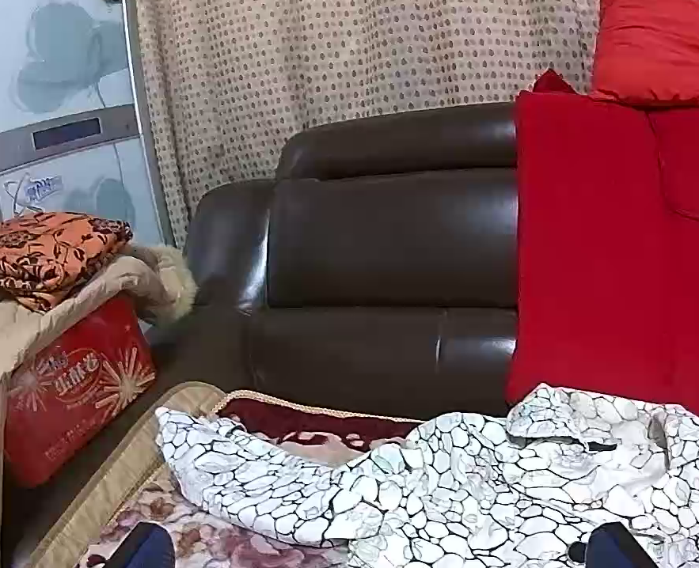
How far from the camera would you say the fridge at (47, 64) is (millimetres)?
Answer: about 890 millimetres
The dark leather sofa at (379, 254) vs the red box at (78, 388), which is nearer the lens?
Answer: the red box
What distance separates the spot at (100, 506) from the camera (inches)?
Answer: about 21.2 inches
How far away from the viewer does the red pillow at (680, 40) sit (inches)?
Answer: about 26.7 inches
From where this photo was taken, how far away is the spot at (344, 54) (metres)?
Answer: about 1.006 metres
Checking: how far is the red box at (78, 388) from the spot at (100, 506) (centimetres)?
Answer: about 16.9 centimetres
